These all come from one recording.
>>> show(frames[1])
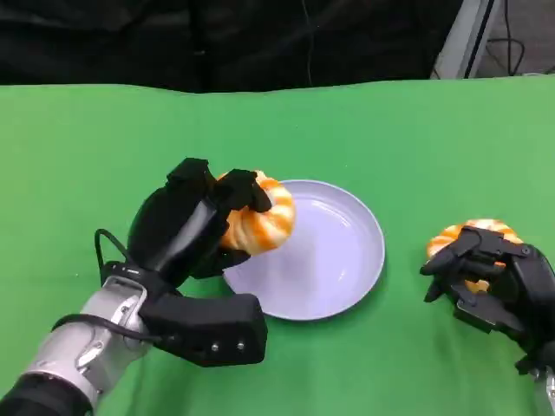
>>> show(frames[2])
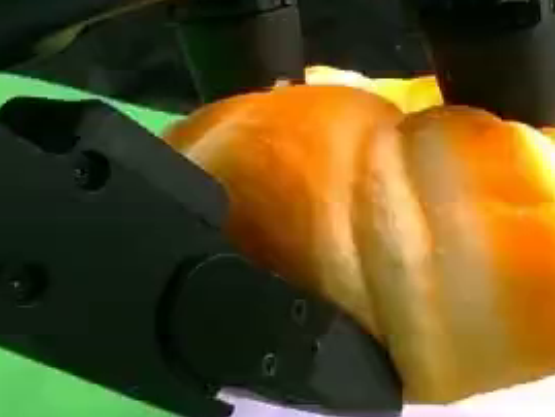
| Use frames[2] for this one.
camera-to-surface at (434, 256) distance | 118mm |
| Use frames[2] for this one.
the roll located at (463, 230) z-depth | 118mm |
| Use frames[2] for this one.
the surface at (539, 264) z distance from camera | 116mm |
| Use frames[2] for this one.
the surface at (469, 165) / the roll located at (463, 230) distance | 10mm |
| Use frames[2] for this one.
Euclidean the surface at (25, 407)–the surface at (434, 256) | 166mm |
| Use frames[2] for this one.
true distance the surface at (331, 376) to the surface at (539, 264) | 34mm |
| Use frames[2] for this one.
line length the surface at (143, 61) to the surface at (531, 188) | 866mm |
